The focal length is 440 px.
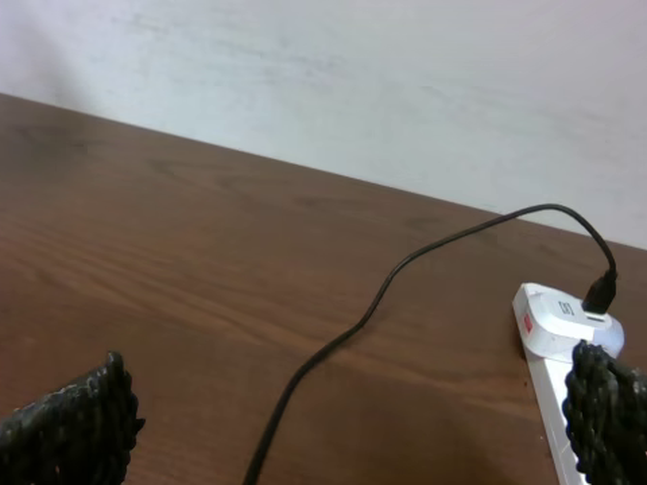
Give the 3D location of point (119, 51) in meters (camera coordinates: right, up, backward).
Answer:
(-0.281, 0.264, -0.611)

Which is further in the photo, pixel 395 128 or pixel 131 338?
pixel 395 128

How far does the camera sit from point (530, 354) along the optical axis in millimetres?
345

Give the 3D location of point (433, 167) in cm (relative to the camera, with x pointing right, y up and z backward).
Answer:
(15.1, 10.2, -59.2)

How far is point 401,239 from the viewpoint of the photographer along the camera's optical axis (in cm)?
49.0

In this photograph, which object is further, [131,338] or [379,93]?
[379,93]

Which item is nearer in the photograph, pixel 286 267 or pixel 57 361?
pixel 57 361

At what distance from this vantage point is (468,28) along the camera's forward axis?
0.505 metres

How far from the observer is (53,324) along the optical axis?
322 millimetres

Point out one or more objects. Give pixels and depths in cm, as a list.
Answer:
- pale wall (456, 81): 53.5 cm

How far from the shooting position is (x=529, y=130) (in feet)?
1.780

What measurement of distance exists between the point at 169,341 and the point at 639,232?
1.978 ft

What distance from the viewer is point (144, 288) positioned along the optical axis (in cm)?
36.6

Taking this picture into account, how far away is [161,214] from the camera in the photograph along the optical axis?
0.469m

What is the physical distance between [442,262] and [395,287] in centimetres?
8.1

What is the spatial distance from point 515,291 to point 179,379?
32.2cm

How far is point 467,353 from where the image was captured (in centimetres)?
34.8

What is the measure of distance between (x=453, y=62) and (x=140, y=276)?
426 mm
